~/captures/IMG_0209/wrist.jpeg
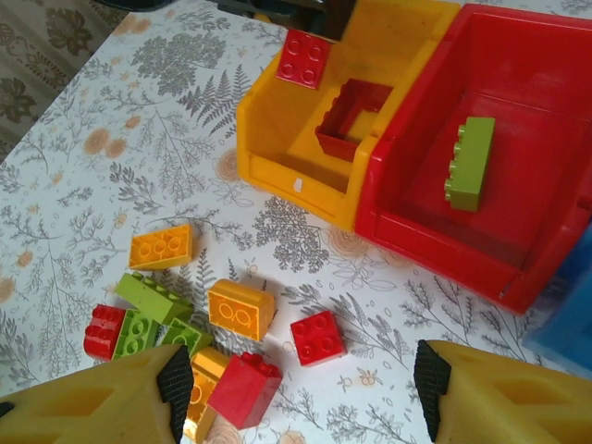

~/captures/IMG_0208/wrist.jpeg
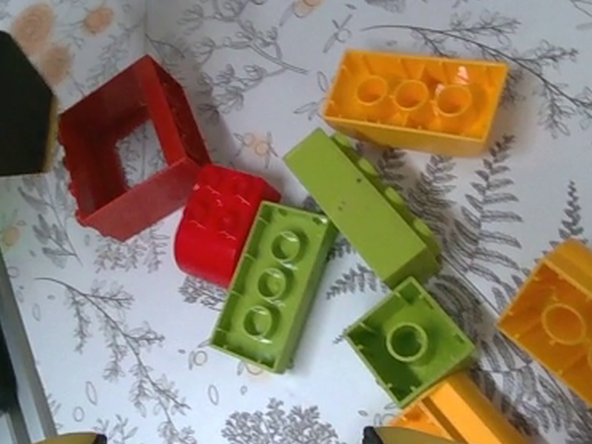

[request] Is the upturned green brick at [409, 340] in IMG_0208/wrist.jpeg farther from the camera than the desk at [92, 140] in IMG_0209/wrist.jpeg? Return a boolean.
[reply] false
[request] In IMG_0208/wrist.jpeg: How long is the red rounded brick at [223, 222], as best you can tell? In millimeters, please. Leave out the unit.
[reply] 48
